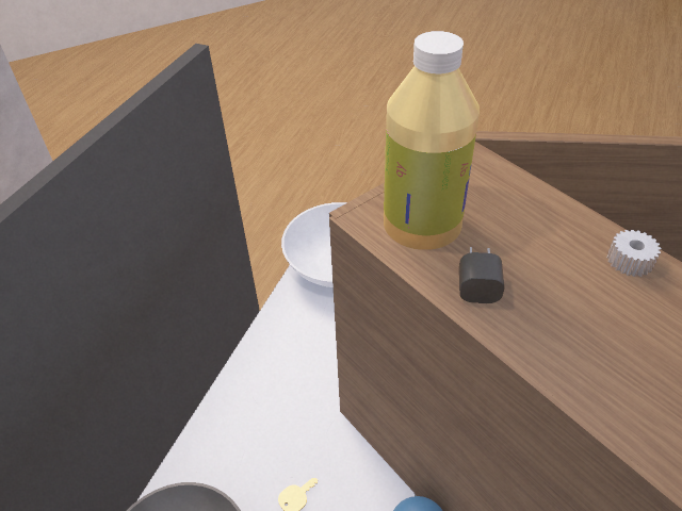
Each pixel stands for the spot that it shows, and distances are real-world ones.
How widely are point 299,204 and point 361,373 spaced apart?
1445 mm

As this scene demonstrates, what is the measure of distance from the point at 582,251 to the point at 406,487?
12.93 inches

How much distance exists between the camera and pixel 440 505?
59.1 centimetres

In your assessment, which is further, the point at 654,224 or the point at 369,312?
the point at 654,224

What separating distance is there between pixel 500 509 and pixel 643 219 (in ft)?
1.05

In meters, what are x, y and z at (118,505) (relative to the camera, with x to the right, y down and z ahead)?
(-0.330, 0.371, 0.905)

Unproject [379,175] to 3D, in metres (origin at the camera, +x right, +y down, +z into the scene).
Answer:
(0.134, -0.277, 2.100)

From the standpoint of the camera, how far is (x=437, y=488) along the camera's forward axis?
577 mm

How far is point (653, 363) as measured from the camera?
0.39 metres

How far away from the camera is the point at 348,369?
61.6 centimetres

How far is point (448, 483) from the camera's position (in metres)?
0.55

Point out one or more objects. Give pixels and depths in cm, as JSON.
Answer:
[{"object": "bottle", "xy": [429, 146], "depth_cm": 39.4}, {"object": "key", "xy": [295, 496], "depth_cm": 63.4}, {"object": "plug", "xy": [481, 277], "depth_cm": 40.5}, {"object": "gear", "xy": [633, 252], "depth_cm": 43.0}]

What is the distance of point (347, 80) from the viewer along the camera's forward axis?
255.4cm

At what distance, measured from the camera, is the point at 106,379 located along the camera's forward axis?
2.608 ft

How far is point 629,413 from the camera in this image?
0.36m

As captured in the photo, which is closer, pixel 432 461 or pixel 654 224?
pixel 432 461

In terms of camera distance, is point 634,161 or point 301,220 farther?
point 301,220

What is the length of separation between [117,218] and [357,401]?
1.182ft
